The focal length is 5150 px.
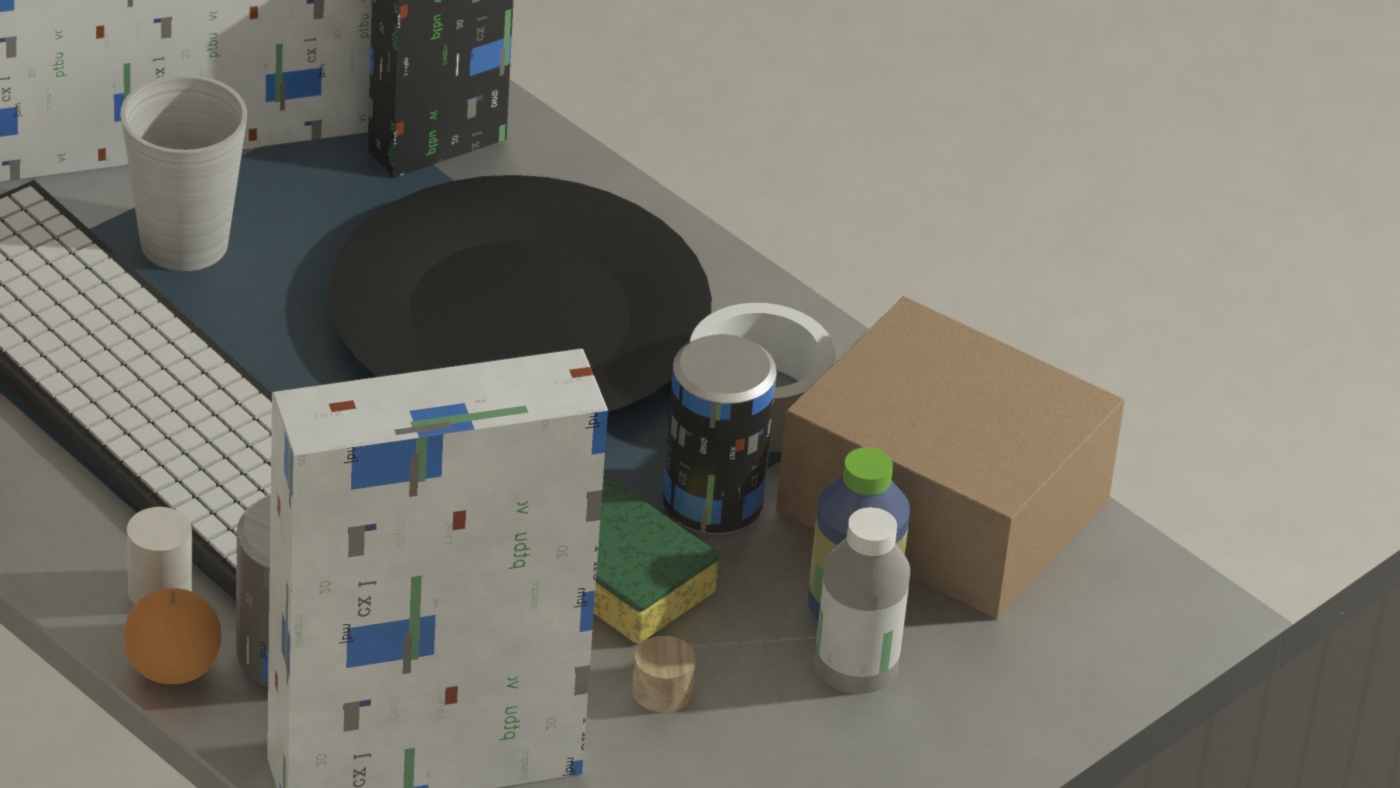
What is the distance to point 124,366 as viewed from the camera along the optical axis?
3409 millimetres

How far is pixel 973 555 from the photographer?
10.765ft

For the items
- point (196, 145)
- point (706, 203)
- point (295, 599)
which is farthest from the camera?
point (706, 203)

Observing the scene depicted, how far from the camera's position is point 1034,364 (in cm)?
335.7

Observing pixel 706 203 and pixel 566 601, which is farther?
pixel 706 203

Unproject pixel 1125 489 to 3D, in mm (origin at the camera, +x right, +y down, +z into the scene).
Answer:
(379, 85, 4590)

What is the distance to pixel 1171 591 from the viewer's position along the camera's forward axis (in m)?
3.332

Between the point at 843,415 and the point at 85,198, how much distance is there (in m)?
0.595

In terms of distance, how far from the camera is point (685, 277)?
3.512 metres

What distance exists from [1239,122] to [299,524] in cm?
219.7

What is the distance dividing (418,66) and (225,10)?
13.8 centimetres

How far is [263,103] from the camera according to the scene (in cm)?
359.0

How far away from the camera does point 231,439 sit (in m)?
3.357

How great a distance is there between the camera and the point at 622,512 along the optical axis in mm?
3303

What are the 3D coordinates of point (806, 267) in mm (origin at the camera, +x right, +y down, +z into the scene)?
(99, -118, 4793)

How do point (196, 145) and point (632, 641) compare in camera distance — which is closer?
point (632, 641)

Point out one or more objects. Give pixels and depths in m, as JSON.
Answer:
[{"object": "bottle", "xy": [863, 606], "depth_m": 3.193}, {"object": "cup", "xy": [184, 167], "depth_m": 3.433}]

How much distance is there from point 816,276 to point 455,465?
183.7 centimetres
